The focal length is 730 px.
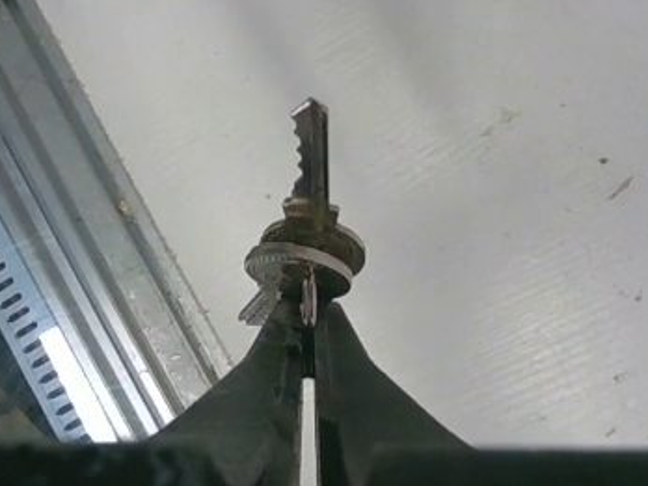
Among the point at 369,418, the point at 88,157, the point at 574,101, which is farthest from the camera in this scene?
the point at 88,157

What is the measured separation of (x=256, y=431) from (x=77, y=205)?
0.387 meters

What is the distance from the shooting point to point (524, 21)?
37.3 centimetres

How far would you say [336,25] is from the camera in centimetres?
39.3

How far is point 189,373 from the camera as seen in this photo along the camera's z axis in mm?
433

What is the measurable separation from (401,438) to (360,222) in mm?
322

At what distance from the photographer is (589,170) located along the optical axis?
1.223 feet

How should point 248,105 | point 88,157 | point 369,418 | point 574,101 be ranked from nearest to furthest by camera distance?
point 369,418 → point 574,101 → point 248,105 → point 88,157

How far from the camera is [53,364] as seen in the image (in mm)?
451

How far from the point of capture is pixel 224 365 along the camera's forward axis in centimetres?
42.8

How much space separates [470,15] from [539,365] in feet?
0.618

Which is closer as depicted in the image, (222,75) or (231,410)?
(231,410)

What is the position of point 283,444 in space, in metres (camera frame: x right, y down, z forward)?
(-0.004, 0.022, 0.080)

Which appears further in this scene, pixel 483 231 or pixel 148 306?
pixel 148 306

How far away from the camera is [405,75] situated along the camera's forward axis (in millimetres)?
388

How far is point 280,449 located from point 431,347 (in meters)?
0.329

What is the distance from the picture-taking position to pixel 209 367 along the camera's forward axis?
43.1 cm

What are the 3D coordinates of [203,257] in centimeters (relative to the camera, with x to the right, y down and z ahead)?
(-7.0, 0.9, 42.0)

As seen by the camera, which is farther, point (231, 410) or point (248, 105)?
point (248, 105)

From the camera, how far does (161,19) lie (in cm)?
41.3

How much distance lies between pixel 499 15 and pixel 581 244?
0.126m

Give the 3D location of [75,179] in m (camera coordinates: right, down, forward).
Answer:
(-0.151, -0.039, 0.437)

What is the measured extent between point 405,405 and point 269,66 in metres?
0.336
